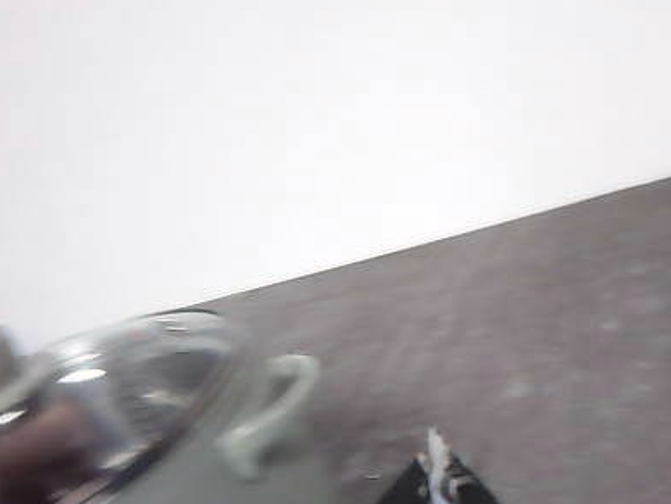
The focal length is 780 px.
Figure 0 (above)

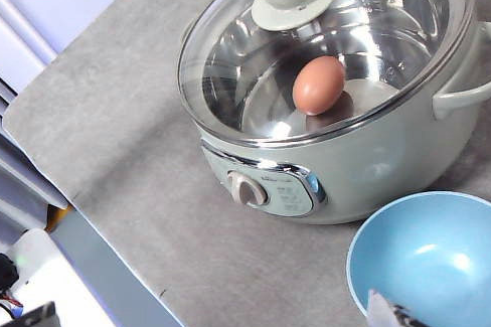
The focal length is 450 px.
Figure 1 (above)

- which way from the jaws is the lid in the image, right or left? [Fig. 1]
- Right.
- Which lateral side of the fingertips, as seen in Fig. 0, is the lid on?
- Left.
